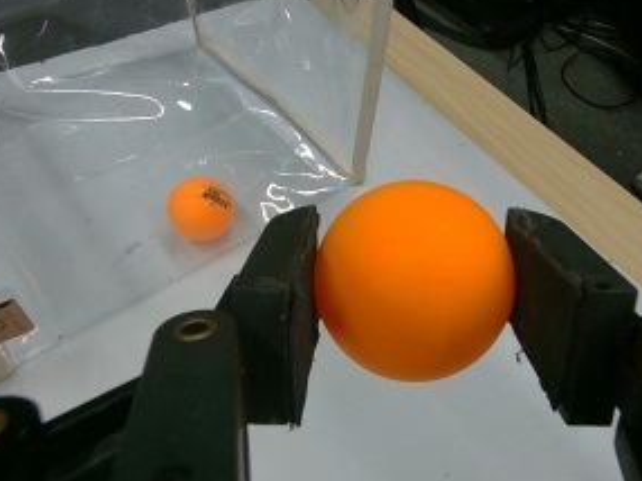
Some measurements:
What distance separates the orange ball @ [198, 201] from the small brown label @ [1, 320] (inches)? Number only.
4.4
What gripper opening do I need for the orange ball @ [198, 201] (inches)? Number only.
1.5
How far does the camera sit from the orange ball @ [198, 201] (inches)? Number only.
11.4
